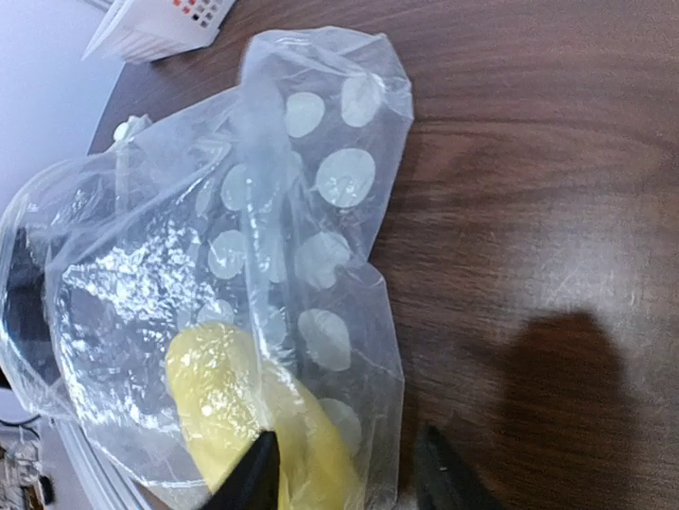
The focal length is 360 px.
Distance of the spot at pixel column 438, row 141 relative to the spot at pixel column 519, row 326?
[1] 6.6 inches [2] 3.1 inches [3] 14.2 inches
2

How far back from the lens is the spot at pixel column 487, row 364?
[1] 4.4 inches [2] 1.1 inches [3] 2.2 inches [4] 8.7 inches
1

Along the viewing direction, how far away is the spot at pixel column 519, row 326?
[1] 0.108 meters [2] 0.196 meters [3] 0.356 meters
1

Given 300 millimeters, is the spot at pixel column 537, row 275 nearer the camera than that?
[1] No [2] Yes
2

